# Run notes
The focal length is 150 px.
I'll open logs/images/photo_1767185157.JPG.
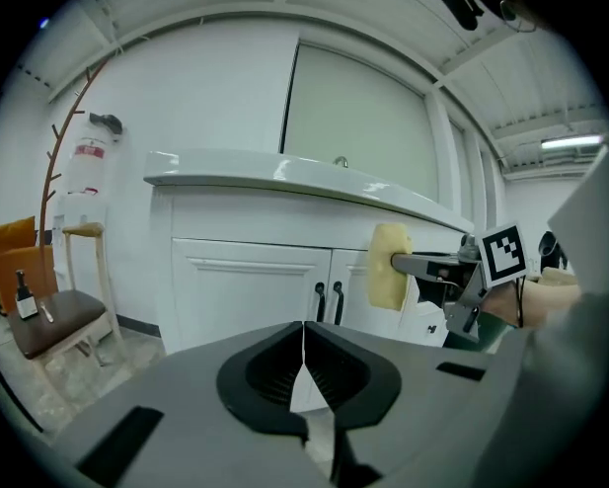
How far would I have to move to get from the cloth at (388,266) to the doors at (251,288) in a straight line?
As the crow flies, the cloth at (388,266) to the doors at (251,288) is 0.241 metres.
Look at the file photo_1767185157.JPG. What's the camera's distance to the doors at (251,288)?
Looking through the camera, the doors at (251,288) are about 0.249 metres away.
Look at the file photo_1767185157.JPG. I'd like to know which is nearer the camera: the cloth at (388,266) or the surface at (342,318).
Measured from the camera, the closer of the cloth at (388,266) and the surface at (342,318) is the cloth at (388,266).
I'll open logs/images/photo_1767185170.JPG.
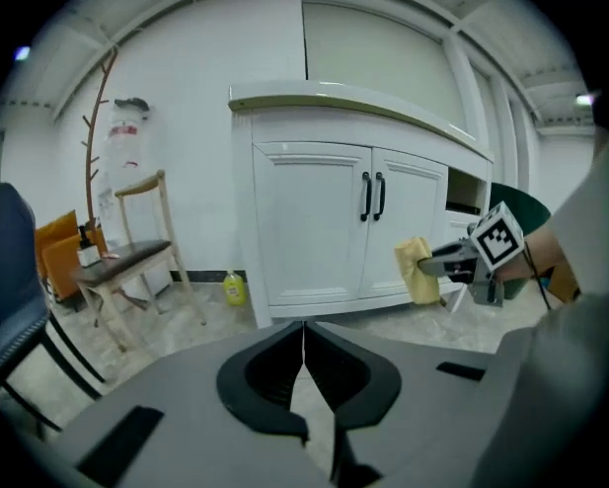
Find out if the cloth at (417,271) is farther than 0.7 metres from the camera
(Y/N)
N
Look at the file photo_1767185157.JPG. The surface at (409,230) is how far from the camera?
The camera depth at the surface at (409,230) is 0.320 metres.
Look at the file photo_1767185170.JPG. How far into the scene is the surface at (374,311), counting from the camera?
The distance from the camera to the surface at (374,311) is 0.662 metres.
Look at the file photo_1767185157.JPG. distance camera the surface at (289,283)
In camera coordinates, the surface at (289,283) has a depth of 0.265 metres.
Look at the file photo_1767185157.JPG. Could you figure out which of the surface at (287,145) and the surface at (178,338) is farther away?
Between the surface at (287,145) and the surface at (178,338), the greater distance from the camera belongs to the surface at (287,145).
